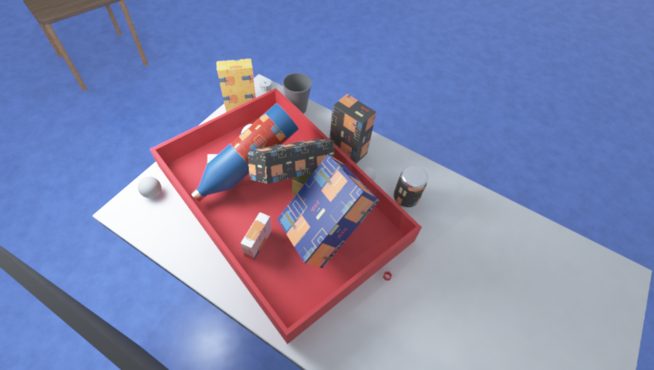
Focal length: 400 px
The spot at pixel column 167, row 297 closer than 400 centimetres to the lens?
(A) Yes
(B) No
-> A
The spot at pixel column 242, row 243 closer than 160 centimetres to the lens?
(A) Yes
(B) No
-> A
The cup at column 298, row 85 closer than 200 centimetres to the lens?
(A) No
(B) Yes
-> B
The spot at pixel column 339, row 126 closer than 50 centimetres to the lens?
(A) Yes
(B) No
-> B
The box at column 352, row 127 closer than 190 centimetres to the lens?
(A) No
(B) Yes
-> B
The jar at column 410, row 186 closer than 50 centimetres to the lens?
(A) Yes
(B) No
-> B
Report the depth value at the spot at pixel column 283, row 98.
(A) 247.1 centimetres
(B) 1095.4 centimetres
(C) 520.3 centimetres
(D) 117.4 centimetres
-> D
From the camera's point of view, is the spot at pixel column 1, row 320 or the spot at pixel column 558, row 103 farther away?
(A) the spot at pixel column 1, row 320
(B) the spot at pixel column 558, row 103
-> B
